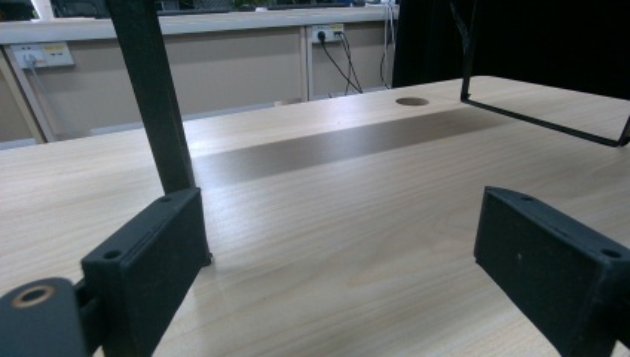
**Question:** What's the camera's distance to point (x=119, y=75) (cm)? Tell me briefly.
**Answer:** It's about 112.2 cm away.

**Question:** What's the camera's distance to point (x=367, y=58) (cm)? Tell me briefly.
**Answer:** It's about 148.0 cm away.

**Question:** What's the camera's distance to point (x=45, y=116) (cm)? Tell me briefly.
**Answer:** It's about 108.7 cm away.

